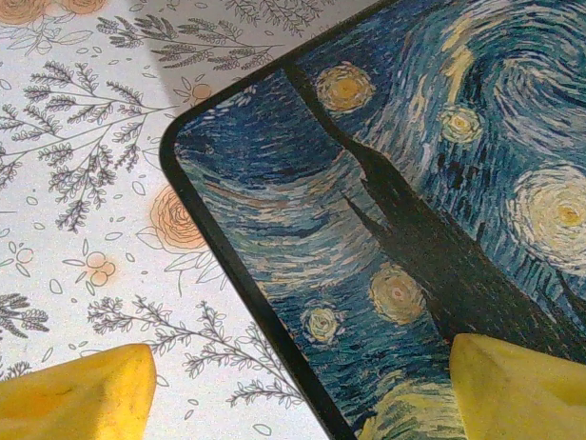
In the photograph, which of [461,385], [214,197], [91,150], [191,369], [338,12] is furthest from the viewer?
[338,12]

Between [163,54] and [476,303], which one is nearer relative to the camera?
[476,303]

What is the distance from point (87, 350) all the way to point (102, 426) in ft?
0.400

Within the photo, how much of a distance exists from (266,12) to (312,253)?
183 mm

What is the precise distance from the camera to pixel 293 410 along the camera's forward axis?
0.548ft

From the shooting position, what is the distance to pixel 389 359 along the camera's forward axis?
9.7cm

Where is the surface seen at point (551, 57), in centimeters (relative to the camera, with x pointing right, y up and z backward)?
(8.5, 5.3, -12.0)

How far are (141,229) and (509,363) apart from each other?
6.71 inches

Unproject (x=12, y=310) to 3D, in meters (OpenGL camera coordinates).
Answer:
(-0.138, -0.044, -0.181)

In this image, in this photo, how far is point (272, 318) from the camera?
9.9 cm

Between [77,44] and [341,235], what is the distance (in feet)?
0.705

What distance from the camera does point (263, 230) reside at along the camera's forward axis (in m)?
0.106

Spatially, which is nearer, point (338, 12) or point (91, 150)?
point (91, 150)

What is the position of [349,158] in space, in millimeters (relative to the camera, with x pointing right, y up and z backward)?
(17, 19, -113)

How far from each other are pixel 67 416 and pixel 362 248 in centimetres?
7.7

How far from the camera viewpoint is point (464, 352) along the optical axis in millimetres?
86

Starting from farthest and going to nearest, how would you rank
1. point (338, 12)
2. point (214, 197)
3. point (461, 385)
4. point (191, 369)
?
point (338, 12) → point (191, 369) → point (214, 197) → point (461, 385)

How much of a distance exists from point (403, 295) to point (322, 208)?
3.3 centimetres

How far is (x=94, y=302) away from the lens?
0.181 m

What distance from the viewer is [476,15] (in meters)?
0.126

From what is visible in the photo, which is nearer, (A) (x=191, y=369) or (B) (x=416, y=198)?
(B) (x=416, y=198)

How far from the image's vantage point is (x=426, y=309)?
0.100m

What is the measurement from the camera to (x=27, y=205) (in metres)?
0.195
